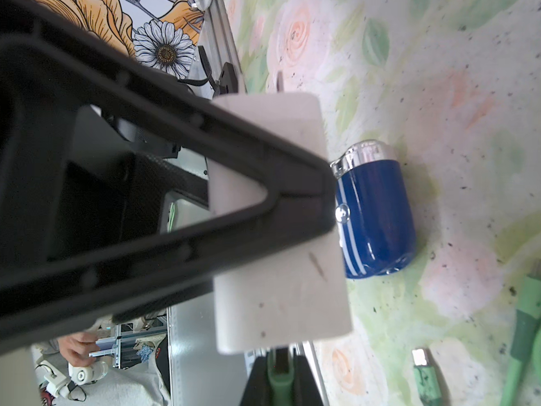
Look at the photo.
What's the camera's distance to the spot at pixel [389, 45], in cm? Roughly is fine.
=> 17
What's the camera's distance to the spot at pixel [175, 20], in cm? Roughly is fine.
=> 56
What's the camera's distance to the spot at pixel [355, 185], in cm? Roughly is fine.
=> 15
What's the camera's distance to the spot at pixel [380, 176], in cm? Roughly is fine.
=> 14
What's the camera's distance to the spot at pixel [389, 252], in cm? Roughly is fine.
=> 14
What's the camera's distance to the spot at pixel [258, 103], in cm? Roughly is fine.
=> 7
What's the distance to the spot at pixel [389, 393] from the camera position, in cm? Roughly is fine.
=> 16
